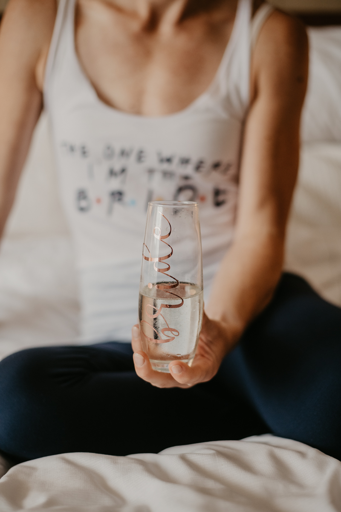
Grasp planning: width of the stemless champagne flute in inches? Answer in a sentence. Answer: The breadth of the stemless champagne flute is about 2.0 inches.
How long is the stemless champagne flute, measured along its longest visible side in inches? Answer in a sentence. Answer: The longest side of the stemless champagne flute is approximately 5.6 inches.
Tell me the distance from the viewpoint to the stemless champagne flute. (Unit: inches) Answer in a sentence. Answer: The z-distance from the camera to the stemless champagne flute is 20.6 inches.
